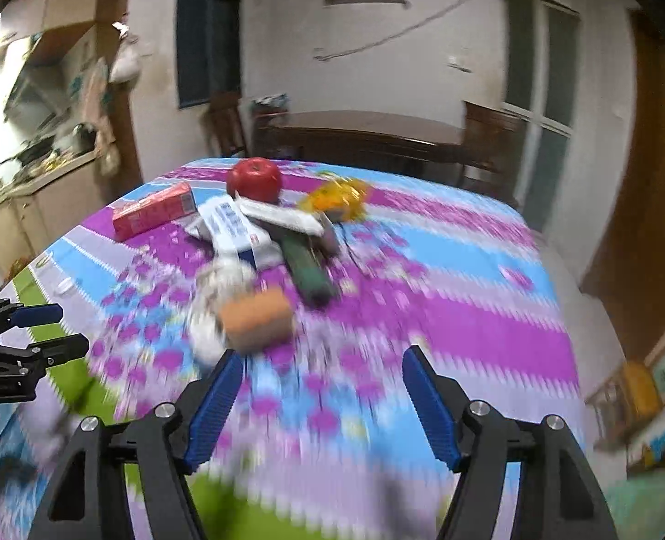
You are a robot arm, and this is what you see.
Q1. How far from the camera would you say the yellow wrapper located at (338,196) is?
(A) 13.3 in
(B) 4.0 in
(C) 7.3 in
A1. (A)

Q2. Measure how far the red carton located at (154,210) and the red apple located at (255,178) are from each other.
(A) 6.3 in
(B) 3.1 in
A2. (A)

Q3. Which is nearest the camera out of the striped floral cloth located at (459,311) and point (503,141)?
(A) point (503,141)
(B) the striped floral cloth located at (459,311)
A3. (B)

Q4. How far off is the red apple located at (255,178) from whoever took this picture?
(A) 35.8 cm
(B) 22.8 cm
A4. (A)

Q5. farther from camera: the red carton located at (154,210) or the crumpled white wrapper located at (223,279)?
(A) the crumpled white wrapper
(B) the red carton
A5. (B)

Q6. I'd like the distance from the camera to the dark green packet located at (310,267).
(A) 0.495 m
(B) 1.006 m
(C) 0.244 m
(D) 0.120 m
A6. (C)

